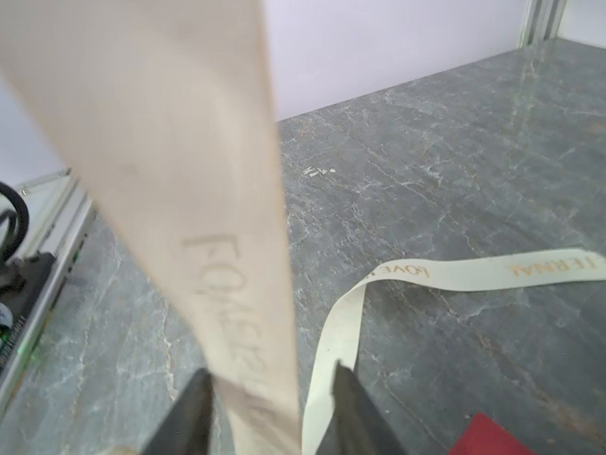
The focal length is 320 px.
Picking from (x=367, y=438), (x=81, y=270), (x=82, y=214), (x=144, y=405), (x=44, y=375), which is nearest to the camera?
(x=367, y=438)

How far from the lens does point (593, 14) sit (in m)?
0.471

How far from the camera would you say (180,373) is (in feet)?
0.716

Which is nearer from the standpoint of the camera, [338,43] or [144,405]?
[144,405]

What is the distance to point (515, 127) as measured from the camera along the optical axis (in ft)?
1.170

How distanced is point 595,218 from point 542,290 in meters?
0.083

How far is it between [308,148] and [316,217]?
0.417 feet

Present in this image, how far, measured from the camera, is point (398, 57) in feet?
1.686

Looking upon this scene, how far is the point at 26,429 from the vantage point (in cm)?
20.6

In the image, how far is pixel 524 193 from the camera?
28.7cm

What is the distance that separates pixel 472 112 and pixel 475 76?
4.09 inches

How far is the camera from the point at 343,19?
0.460m

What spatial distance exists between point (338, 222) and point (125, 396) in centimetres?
20.8

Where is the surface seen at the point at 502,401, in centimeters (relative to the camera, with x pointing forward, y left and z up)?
(18.4, -10.4, -8.5)

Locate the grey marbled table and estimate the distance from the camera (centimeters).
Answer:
(500, 129), 35.8 centimeters

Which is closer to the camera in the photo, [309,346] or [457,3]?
[309,346]

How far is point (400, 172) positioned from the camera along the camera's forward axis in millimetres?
335

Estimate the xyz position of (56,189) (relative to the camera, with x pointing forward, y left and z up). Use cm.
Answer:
(44.5, 37.9, 5.4)

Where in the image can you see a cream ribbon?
[198,178]
